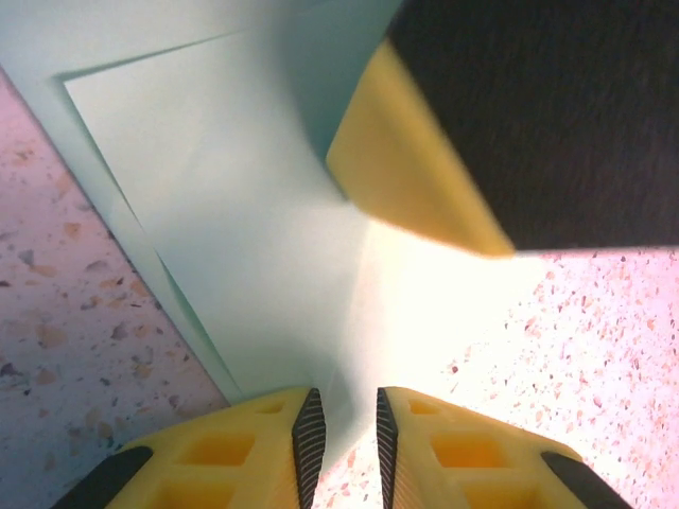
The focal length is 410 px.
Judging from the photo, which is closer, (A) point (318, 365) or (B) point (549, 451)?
(B) point (549, 451)

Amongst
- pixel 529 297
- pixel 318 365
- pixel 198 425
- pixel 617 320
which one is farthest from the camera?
pixel 617 320

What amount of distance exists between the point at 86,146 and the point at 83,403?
0.146 feet

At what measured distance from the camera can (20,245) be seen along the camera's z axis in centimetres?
6.6

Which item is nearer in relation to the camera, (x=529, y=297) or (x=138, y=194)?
(x=138, y=194)

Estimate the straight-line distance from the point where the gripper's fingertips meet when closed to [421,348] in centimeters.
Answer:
2.6

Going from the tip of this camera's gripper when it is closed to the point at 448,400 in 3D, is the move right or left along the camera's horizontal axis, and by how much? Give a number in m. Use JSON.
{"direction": "right", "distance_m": 0.029}

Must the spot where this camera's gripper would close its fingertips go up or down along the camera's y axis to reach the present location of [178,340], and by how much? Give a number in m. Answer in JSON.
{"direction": "up", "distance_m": 0.018}

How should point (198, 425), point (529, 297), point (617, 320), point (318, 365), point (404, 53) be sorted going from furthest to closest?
1. point (617, 320)
2. point (529, 297)
3. point (318, 365)
4. point (198, 425)
5. point (404, 53)

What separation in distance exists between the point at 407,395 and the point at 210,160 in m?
0.06

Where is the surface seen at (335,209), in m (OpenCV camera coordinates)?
(-0.001, -0.010, 0.092)

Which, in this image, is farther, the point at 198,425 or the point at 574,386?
the point at 574,386

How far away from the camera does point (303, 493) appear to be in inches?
3.27

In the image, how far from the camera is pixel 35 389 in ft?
0.22

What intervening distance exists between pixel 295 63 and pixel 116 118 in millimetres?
36

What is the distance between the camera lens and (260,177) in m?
0.08

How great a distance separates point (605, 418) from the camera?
0.495 feet

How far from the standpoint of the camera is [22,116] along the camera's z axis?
6.4 centimetres

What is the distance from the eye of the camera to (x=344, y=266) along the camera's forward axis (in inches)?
3.70

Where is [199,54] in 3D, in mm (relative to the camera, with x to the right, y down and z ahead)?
(-26, -37, 76)

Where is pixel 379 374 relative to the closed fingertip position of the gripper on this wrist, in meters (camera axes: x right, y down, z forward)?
(0.008, -0.005, 0.008)

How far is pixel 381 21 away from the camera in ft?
0.31

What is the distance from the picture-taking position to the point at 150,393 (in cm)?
7.7

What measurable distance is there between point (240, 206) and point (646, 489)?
0.20 m

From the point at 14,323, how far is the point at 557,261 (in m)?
0.14

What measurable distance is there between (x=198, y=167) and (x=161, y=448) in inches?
1.91

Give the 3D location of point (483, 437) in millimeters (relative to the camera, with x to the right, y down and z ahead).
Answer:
(24, 30, 67)
